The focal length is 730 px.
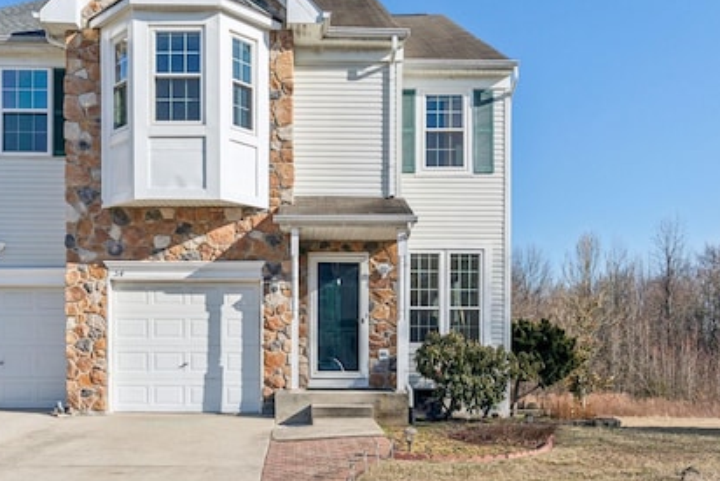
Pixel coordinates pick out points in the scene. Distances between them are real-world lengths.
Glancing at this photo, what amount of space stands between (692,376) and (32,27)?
74.6ft

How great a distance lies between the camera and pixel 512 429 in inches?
423

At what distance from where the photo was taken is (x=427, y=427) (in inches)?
456

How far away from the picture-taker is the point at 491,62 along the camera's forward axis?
13.8 metres

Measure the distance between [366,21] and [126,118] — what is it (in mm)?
4678

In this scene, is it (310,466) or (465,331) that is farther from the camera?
(465,331)

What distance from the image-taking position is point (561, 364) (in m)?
14.8

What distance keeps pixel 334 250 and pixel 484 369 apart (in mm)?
3221

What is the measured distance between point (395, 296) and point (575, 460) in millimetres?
4681

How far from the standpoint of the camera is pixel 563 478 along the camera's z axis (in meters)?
7.70

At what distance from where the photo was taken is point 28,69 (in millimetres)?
12711

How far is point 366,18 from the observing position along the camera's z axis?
531 inches

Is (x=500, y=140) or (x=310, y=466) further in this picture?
(x=500, y=140)

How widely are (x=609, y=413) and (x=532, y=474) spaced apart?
40.0 feet

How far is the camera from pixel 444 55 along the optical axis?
14.1 m

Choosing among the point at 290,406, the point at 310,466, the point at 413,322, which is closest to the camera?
the point at 310,466

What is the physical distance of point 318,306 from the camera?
41.9 feet

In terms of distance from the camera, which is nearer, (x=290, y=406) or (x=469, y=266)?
(x=290, y=406)

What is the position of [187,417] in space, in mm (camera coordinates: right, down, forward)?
(-2788, 2850, 11822)

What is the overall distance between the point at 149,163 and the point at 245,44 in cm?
253

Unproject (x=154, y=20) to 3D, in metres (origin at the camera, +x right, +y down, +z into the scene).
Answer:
(-3.23, -3.47, 11.27)

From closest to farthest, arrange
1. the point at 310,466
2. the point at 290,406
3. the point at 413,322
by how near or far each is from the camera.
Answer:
the point at 310,466
the point at 290,406
the point at 413,322

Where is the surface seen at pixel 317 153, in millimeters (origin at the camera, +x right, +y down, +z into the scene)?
(-768, -1559, 13011)
